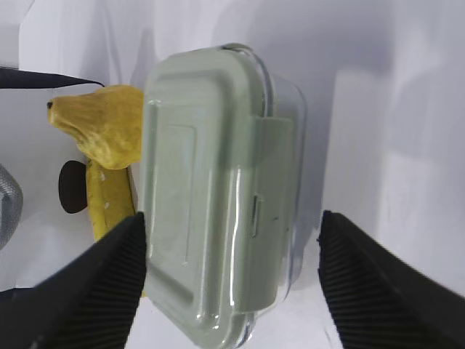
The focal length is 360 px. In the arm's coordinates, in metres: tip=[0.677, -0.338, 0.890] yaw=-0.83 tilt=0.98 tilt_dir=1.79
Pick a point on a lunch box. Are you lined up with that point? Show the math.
Lunch box: pixel (211, 197)
Where the gripper would land if lowered straight down: (356, 214)
Offset right in the image ≈ -0.033 m
Offset up in the image ≈ 0.010 m
Image right, in the arm's axes = (cos(yaw), sin(yaw)) = (cos(-0.83), sin(-0.83)) = (0.675, -0.738)
Image up, in the arm's axes = (-sin(yaw), cos(yaw)) = (0.738, 0.675)
Move = offset right * image right + offset up * image up = -0.033 * (0.675, -0.738) + 0.010 * (0.738, 0.675) = (-0.015, 0.031) m
Goal = tip + move = (0.677, -0.338) + (-0.015, 0.031) = (0.662, -0.307) m
Distance to move = sqrt((-0.015)^2 + 0.031^2) = 0.034 m
Lined up (within 0.02 m)? 0.034 >= 0.02, so no
